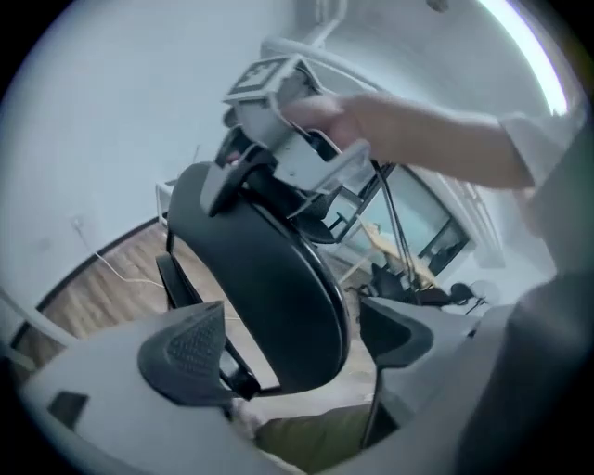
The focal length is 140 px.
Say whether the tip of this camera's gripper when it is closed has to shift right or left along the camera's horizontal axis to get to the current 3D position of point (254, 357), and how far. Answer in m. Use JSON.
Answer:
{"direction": "left", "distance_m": 0.285}

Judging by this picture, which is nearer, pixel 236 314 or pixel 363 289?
pixel 236 314

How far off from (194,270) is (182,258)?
0.157 meters

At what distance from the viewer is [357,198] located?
86.73 inches

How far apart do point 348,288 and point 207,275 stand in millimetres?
1579

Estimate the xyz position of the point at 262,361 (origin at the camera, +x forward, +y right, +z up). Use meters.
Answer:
(0.724, -0.230, -0.828)

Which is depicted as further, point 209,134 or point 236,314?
point 209,134

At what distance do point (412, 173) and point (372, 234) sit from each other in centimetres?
151.6

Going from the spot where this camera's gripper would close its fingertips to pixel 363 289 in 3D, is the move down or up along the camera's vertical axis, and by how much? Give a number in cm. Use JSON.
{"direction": "down", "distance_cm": 73.5}

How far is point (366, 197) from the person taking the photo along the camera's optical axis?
7.122ft

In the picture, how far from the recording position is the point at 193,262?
3.301 ft

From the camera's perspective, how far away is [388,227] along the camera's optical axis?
2.315 m

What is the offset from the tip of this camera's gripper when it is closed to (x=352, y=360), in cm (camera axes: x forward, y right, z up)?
(89.1, 50.7, -111.5)

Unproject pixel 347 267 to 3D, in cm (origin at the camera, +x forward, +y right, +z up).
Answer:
(221.0, 83.4, -52.7)

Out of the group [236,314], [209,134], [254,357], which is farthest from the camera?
[209,134]

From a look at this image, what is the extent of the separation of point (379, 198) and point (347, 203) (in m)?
0.547

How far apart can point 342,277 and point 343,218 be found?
28.73 inches

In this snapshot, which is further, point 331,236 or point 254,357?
point 331,236

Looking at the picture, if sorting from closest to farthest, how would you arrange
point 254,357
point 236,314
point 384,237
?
point 254,357, point 236,314, point 384,237

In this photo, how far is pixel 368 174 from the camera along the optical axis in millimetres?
2085

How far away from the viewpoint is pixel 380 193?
2067 millimetres

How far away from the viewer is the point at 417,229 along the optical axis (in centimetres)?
225.8

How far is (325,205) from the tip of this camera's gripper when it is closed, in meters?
1.802

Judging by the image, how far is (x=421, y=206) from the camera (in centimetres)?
204.1

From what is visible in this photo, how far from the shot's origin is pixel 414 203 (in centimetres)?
204.5

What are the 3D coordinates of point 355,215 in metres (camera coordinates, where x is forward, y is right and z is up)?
(2.281, 1.007, 0.349)

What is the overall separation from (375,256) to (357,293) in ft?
3.992
